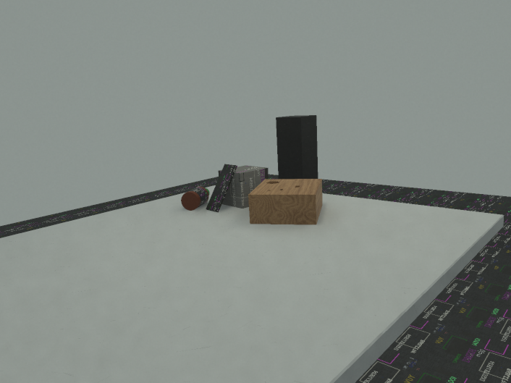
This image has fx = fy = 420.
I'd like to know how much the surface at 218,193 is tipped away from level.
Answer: 56 degrees
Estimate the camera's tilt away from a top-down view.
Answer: 78 degrees
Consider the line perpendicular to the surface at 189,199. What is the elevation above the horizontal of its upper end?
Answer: 0 degrees
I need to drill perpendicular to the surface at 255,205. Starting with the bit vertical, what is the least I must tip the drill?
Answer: 90 degrees
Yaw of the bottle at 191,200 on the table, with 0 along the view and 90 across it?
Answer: 16 degrees
